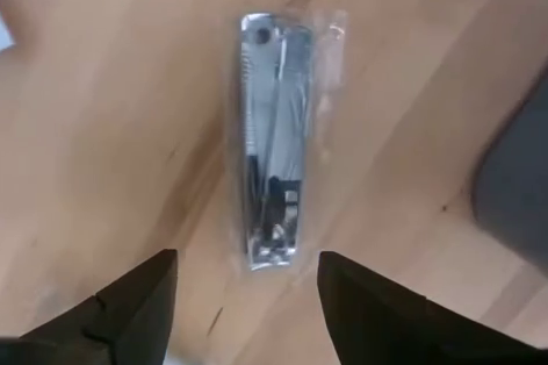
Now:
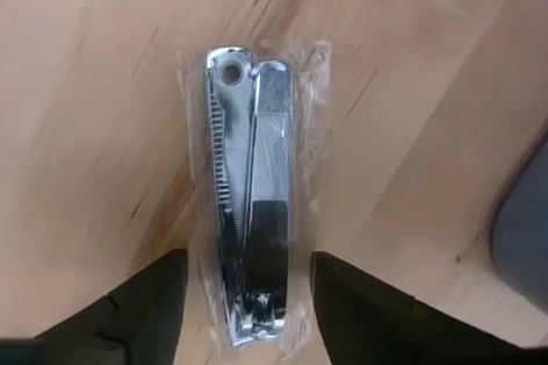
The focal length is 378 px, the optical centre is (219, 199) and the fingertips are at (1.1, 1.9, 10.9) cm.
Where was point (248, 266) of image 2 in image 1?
[266, 206]
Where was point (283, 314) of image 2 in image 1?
[294, 243]
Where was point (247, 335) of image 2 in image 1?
[264, 261]
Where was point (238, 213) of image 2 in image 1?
[260, 162]
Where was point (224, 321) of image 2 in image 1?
[244, 248]
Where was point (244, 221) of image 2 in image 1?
[264, 170]
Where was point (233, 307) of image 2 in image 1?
[253, 237]
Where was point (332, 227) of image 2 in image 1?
[338, 176]
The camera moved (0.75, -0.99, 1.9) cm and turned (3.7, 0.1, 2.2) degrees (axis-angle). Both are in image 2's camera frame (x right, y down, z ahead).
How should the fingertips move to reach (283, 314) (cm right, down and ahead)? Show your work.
Same point in image 1: (294, 243)
Lens distortion: small
Without the rotation = (294, 243) rotated by (-3.7, -0.1, -2.2) degrees = (296, 265)
Disparity in y = 265 - 314 = -49 px
Pixels from centre = 265 - 199 = 66 px
Depth = (focal length * move down - pixels from centre * move ahead) / disparity = (378 * (-0.99) - 66 * 1.9) / (-49) = (-374.22 - 125.4) / (-49) = -499.62 / (-49) = 10.2 cm
Right of the camera = (x - centre x) * depth / focal length = (283 - 219) * 10.2 / 378 = 1.7 cm
Down from the camera = (y - centre y) * depth / focal length = (314 - 199) * 10.2 / 378 = 3.1 cm
From the fingertips = (right, down, depth) - fingertips = (1.7, 3.1, 10.2) - (1.1, 1.9, 10.9) = (0.6, 1.2, -0.7) cm
Between the fingers? yes
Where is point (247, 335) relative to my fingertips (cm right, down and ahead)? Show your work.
Same point in image 1: (264, 261)
Lens distortion: small
Without the rotation = (264, 261) rotated by (-3.7, -0.1, -2.2) degrees = (267, 285)
Disparity in y = 285 - 335 = -50 px
Pixels from centre = 285 - 199 = 86 px
Depth = (focal length * move down - pixels from centre * move ahead) / disparity = (378 * (-0.99) - 86 * 1.9) / (-50) = (-374.22 - 163.4) / (-50) = -537.62 / (-50) = 10.8 cm
Right of the camera = (x - centre x) * depth / focal length = (247 - 219) * 10.8 / 378 = 0.8 cm
Down from the camera = (y - centre y) * depth / focal length = (335 - 199) * 10.8 / 378 = 3.9 cm
From the fingertips = (right, down, depth) - fingertips = (0.8, 3.9, 10.8) - (1.1, 1.9, 10.9) = (-0.3, 2.0, -0.1) cm
Between the fingers? no
